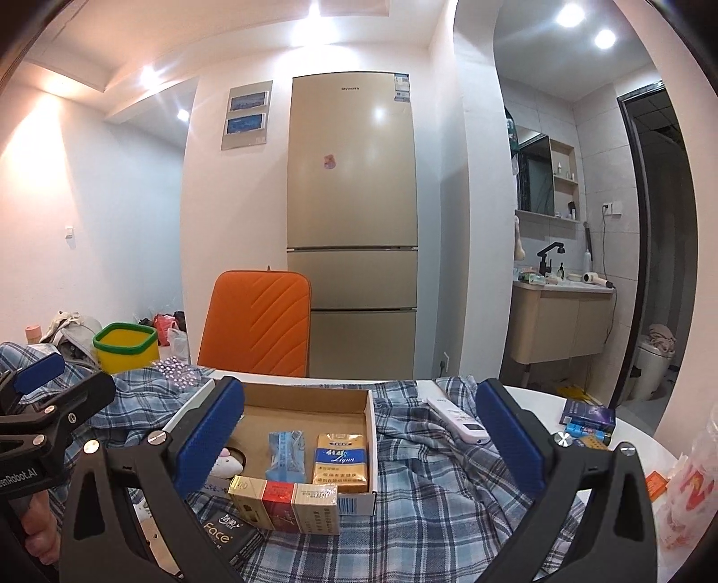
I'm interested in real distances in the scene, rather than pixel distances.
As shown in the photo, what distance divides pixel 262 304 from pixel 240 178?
1.217 metres

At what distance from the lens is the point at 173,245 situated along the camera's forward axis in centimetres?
287.0

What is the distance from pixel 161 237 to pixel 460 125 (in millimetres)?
3263

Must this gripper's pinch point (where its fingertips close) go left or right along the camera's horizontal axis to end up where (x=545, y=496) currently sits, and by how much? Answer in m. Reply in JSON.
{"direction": "right", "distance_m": 0.044}

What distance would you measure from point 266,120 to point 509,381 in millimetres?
2368

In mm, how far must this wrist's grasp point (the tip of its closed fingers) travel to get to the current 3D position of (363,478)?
168

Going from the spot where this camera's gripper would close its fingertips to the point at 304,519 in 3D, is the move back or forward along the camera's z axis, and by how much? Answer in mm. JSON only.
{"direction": "forward", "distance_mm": 37}

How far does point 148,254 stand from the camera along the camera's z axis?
2473 mm

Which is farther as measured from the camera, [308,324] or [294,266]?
[294,266]

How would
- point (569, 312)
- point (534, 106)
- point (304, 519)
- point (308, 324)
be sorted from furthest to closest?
point (534, 106), point (569, 312), point (308, 324), point (304, 519)

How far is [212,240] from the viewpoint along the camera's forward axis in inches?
61.63

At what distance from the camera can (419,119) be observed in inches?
56.29

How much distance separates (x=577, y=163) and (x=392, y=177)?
1618 mm

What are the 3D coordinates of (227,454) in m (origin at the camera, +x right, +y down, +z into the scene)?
(-0.141, 0.167, 0.238)

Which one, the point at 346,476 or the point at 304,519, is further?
the point at 346,476

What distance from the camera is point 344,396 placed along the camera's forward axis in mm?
368

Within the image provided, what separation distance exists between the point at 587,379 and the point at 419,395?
1.942 meters

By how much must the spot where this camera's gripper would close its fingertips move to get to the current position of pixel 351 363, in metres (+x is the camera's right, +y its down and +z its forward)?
(-0.031, 0.231, 1.022)

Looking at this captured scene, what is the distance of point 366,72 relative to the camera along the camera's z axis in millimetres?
910

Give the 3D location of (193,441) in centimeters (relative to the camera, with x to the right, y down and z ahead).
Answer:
(-5.0, 4.3, 6.5)

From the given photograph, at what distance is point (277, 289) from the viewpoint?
0.671m

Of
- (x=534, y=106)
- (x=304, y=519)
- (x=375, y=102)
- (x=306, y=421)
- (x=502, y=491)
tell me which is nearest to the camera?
(x=304, y=519)

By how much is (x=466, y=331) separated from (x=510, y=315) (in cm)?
31.5

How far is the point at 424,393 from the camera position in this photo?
443 mm

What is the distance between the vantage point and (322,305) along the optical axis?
110.5cm

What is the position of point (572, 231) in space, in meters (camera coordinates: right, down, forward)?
(1.542, -0.495, 1.499)
